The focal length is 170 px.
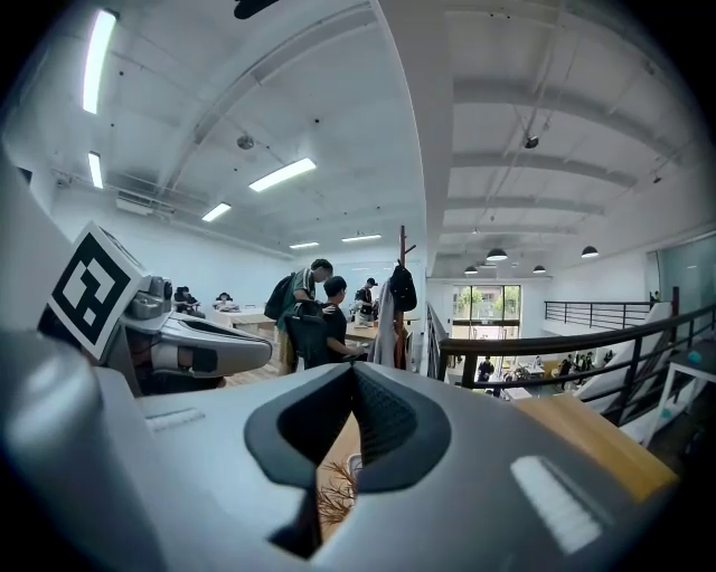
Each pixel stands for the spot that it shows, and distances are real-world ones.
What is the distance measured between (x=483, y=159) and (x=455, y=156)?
21.00 inches

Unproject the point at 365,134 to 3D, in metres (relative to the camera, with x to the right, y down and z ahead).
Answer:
(0.138, -2.258, 2.119)

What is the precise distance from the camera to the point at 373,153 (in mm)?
2523

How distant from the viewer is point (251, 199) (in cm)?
378.6

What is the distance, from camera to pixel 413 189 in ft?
11.388

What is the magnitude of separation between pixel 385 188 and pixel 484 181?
2216mm

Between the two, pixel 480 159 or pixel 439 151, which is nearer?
pixel 439 151

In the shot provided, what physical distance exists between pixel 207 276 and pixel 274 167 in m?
3.834

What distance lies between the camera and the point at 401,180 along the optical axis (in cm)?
320.0

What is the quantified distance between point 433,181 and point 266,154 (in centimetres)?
292.3

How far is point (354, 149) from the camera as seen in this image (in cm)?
243.4

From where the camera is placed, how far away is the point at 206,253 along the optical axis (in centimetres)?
409.8

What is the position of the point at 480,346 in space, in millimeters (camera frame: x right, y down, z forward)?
(621, 330, 703)

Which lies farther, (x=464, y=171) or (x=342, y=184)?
(x=342, y=184)

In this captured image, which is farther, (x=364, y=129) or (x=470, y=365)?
(x=364, y=129)

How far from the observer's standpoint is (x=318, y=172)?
3.014m

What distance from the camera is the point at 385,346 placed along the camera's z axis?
105.0cm
